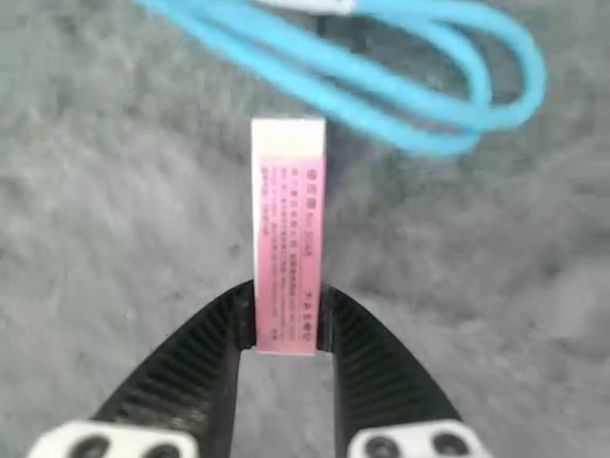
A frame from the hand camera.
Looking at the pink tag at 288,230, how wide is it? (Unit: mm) Looks like 18 mm.
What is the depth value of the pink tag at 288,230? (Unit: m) Depth: 0.111 m.
